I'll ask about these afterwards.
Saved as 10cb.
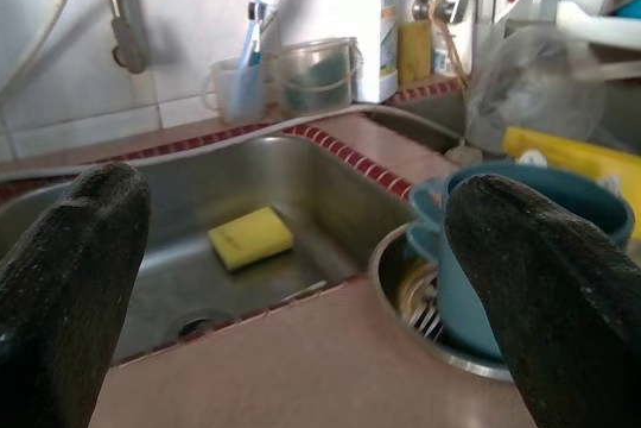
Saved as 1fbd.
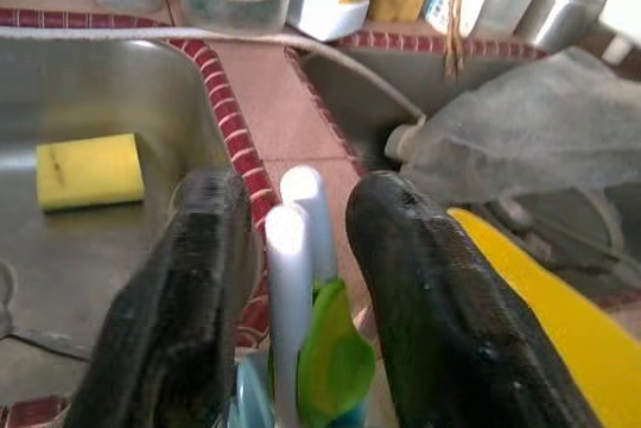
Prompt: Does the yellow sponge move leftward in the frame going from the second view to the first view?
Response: No

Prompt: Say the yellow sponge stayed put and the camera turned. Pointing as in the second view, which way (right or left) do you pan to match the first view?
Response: Left

